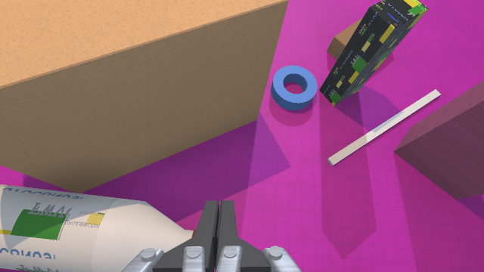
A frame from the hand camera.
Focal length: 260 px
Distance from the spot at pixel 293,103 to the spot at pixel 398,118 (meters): 0.145 m
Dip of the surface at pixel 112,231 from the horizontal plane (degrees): 6 degrees
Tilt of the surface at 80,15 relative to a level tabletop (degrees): 0 degrees
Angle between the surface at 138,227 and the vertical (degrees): 58 degrees
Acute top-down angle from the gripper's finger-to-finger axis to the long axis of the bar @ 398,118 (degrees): 31 degrees
